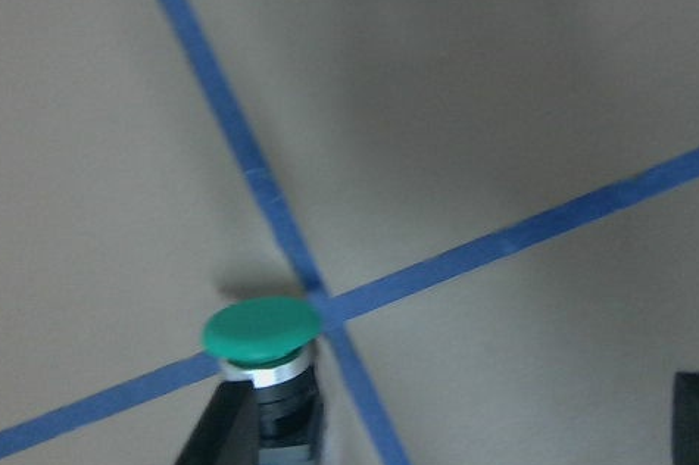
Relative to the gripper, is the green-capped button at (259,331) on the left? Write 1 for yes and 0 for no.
1

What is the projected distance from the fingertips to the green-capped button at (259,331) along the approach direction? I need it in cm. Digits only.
7.2

